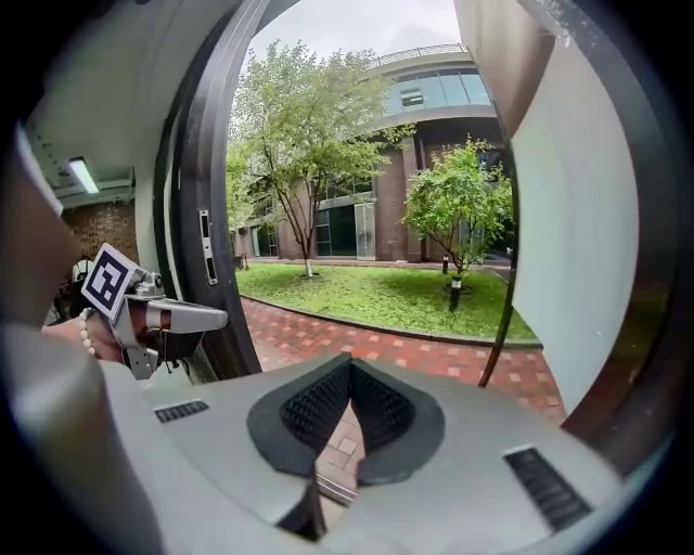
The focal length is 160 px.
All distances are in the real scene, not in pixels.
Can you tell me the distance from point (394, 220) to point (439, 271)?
2974 millimetres

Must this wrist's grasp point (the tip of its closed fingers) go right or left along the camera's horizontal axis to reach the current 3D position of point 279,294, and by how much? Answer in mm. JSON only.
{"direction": "left", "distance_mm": 1544}

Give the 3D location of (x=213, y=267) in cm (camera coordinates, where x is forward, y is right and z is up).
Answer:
(28.3, -28.2, 1.6)

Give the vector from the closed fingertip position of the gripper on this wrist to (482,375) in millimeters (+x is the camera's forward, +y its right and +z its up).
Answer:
(893, 1127, -792)

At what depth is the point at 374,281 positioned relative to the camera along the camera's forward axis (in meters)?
3.964

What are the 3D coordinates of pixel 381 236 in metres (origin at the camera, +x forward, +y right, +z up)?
(6.790, 1.418, 1.634)

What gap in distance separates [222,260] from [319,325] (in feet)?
6.581

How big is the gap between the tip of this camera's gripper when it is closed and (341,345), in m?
1.770

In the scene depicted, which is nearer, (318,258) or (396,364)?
(396,364)

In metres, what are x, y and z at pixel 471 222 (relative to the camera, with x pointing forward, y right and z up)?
(2.625, 2.378, 1.009)

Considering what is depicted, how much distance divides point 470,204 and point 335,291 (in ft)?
9.751

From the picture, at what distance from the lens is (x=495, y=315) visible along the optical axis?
5.818 feet

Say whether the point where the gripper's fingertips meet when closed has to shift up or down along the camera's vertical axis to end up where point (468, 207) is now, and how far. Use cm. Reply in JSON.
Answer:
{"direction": "up", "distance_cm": 113.1}

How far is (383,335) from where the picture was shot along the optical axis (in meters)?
1.827

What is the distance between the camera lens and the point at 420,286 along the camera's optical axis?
3280mm

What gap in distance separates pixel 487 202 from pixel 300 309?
11.626 ft

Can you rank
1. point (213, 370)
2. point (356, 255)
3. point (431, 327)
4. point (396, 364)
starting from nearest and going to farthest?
point (213, 370) → point (396, 364) → point (431, 327) → point (356, 255)

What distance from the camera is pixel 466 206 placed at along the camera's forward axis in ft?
7.021

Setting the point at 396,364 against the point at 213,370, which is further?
the point at 396,364

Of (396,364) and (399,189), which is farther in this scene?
(399,189)

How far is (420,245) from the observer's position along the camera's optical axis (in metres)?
5.888

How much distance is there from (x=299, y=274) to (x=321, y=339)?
3682 millimetres

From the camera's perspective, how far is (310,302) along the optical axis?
115.27 inches

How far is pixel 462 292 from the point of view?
2.751 metres

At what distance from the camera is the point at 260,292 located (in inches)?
144.74

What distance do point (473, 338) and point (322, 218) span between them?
796.7cm

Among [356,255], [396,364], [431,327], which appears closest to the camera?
[396,364]
